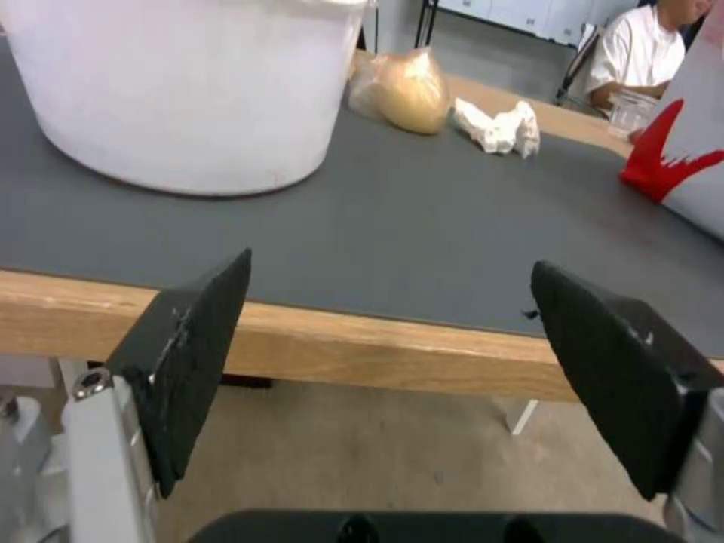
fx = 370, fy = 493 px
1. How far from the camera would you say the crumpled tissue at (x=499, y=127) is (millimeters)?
Approximately 418 mm
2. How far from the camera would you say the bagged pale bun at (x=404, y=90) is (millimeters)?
Approximately 368 mm
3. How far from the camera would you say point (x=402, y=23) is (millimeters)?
Approximately 2723 mm
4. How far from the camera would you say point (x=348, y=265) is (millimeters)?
Approximately 202 mm
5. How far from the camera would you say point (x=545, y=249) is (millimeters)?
Approximately 272 mm
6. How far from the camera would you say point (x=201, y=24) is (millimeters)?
Approximately 165 mm
